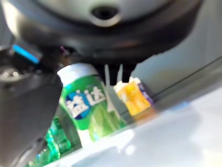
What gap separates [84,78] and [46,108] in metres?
0.03

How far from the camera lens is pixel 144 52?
0.07 m

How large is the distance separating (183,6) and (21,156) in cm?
14.3

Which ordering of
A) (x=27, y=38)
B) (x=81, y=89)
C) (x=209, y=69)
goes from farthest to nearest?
1. (x=209, y=69)
2. (x=81, y=89)
3. (x=27, y=38)

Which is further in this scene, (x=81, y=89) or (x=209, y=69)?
(x=209, y=69)

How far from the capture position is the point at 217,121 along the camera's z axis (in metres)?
0.05

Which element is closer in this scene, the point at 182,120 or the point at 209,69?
the point at 182,120

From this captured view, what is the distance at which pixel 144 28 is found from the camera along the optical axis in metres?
0.05

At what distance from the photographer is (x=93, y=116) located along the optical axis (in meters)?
0.07

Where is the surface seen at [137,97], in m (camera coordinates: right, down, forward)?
(0.067, 0.026, 0.259)

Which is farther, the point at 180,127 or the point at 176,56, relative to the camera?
the point at 176,56

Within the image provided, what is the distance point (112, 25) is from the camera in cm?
5.2

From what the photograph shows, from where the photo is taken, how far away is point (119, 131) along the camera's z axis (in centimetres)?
8.8

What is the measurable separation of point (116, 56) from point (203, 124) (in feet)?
0.21

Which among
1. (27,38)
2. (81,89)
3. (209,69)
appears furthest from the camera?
(209,69)

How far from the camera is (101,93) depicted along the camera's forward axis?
0.08 meters

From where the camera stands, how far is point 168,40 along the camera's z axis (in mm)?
62

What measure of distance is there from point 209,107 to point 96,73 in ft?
0.25

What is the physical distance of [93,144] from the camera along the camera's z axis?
0.256ft

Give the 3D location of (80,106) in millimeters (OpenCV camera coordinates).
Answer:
(-22, 14, 75)

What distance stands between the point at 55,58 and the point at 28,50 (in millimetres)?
13

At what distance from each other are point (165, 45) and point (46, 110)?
0.09 metres

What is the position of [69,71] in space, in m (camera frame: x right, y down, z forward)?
(-0.031, -0.012, 0.079)
